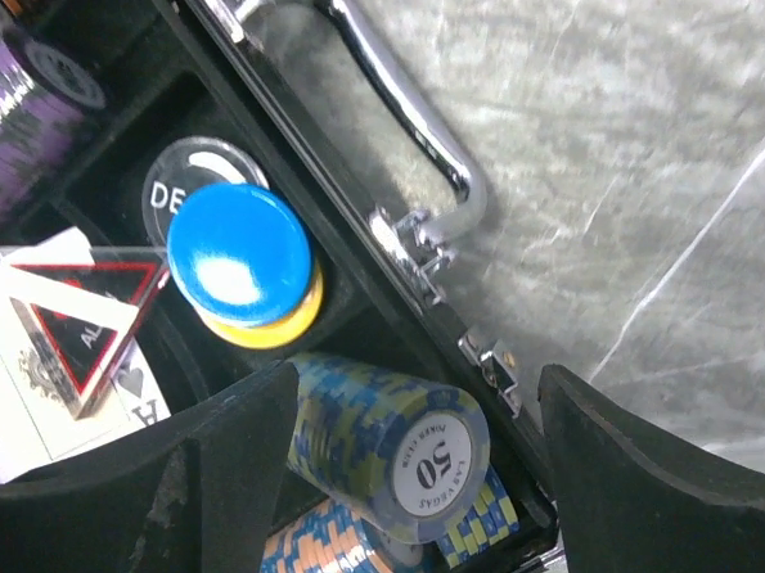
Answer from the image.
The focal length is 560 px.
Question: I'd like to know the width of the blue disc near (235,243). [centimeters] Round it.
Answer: Something like 5 cm.

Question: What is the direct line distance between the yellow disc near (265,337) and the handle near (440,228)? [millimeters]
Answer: The distance is about 77 mm.

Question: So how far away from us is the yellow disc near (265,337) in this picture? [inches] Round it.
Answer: Looks like 8 in.

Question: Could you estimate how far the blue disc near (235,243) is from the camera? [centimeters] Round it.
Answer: Roughly 19 cm.

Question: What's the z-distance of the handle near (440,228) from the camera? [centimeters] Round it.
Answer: Depth: 17 cm.

